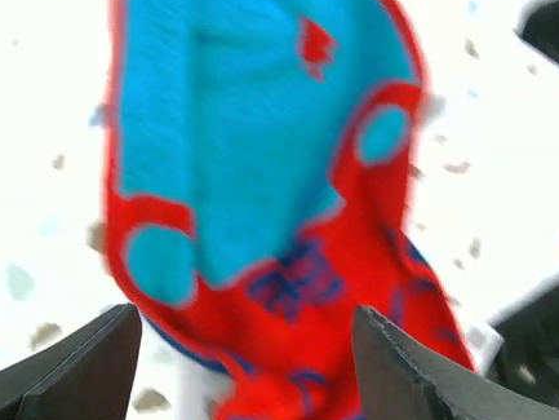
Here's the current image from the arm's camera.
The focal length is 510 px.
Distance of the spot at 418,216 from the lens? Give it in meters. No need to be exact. Around 0.34 meters.
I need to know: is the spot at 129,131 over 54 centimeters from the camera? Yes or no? No.
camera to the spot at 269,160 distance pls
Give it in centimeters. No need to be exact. That's 29 centimeters.
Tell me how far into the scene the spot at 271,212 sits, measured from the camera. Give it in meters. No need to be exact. It's roughly 0.29 meters from the lens.
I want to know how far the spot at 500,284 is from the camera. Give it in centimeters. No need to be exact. 38 centimeters from the camera.
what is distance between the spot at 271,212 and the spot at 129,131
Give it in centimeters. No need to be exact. Looks like 9 centimeters.
